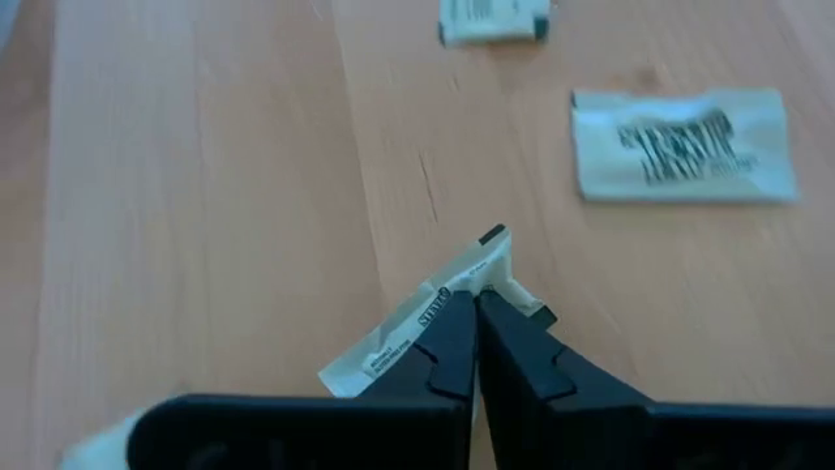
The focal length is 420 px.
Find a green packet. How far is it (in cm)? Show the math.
Location: (668, 149)
Endpoints: (576, 145), (789, 145)
Apparent size = 789 − 576 = 213 px
True size ≈ 5.2 cm
Distance from the camera = focal length × true size / apparent size = 420 × 5.2 / 213 = 10.3 cm
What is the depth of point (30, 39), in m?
0.114
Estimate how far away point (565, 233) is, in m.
0.098
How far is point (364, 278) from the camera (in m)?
0.097
